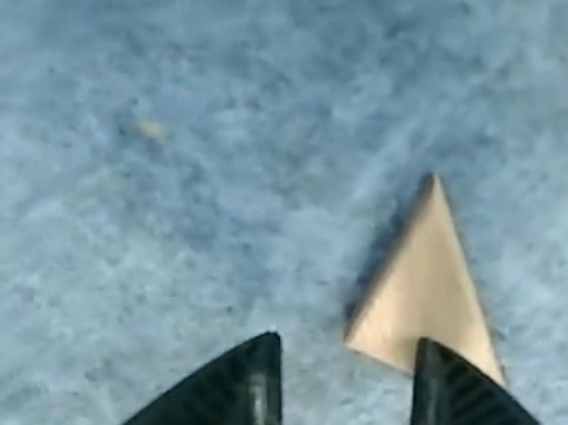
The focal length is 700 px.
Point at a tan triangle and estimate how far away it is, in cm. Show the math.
Position in the image: (427, 279)
Edges: (349, 317), (472, 278)
Size in pixels = sqrt((472 - 349)**2 + (317 - 278)**2) = 129 px
Physical size ~ 2.3 cm
Distance = focal length * physical size / size in pixels = 700 * 2.3 / 129 = 12.5 cm
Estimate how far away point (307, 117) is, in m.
0.108
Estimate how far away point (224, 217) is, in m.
0.118
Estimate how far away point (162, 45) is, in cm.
10.5
